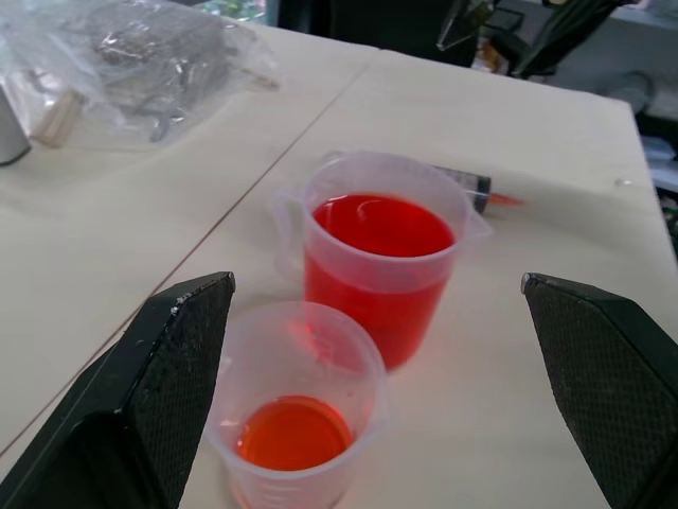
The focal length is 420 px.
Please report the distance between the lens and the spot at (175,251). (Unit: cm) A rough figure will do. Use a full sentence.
Seen from the camera, the spot at (175,251) lies at a depth of 31 cm.

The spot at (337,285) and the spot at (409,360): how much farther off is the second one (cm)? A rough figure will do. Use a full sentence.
The distance from the camera to the spot at (409,360) exceeds that to the spot at (337,285) by 4 cm.

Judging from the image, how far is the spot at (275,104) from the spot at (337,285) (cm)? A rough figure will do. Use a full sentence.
A string stretched from the spot at (275,104) to the spot at (337,285) would measure 36 cm.

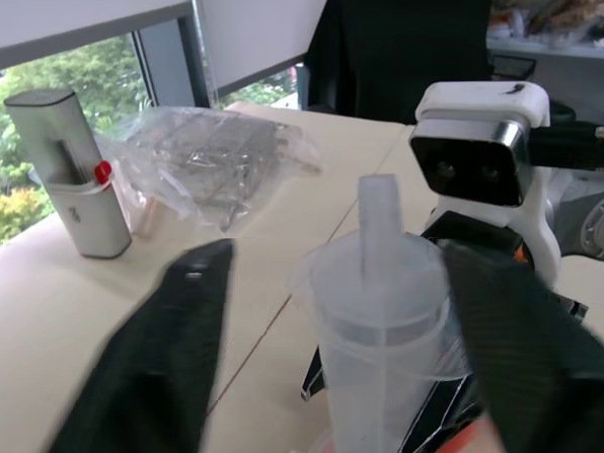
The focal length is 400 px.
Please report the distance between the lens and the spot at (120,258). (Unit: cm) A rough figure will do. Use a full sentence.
Seen from the camera, the spot at (120,258) lies at a depth of 45 cm.

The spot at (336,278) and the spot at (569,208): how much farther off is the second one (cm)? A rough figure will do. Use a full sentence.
The distance from the camera to the spot at (569,208) exceeds that to the spot at (336,278) by 10 cm.

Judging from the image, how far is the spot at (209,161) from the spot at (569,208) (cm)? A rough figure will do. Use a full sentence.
A string stretched from the spot at (209,161) to the spot at (569,208) would measure 36 cm.

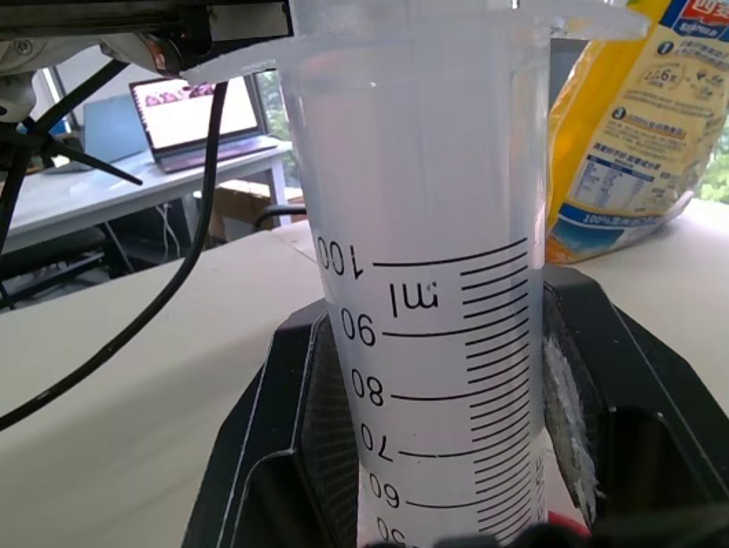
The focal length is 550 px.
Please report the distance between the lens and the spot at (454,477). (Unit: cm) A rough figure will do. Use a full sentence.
Seen from the camera, the spot at (454,477) lies at a depth of 8 cm.

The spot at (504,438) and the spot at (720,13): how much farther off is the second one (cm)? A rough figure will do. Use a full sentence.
The distance from the camera to the spot at (720,13) exceeds that to the spot at (504,438) by 26 cm.

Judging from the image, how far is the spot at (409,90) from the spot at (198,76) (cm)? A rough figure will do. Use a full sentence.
A string stretched from the spot at (409,90) to the spot at (198,76) would measure 3 cm.

